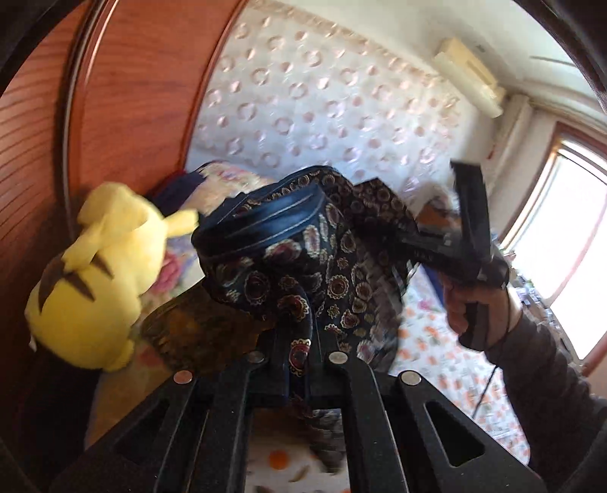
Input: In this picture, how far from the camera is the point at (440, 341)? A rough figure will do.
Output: 352 millimeters
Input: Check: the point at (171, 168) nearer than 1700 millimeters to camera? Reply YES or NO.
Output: YES
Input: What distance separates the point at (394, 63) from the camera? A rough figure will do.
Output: 1249 millimeters
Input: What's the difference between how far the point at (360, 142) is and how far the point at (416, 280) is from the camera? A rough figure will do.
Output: 597 millimeters
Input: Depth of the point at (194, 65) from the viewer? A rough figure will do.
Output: 545 millimeters
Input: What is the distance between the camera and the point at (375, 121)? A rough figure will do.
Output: 1572 millimeters
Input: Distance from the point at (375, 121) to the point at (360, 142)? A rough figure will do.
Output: 225 millimeters
